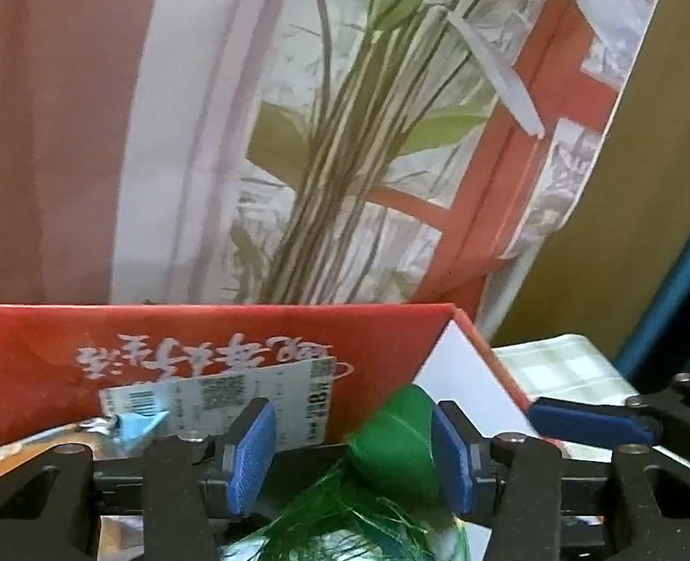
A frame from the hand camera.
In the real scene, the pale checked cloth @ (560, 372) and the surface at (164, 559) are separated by 53.8 cm, point to point.
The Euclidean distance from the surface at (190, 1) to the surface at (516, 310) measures 48.0 cm.
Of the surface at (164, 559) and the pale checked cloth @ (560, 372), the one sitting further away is the pale checked cloth @ (560, 372).
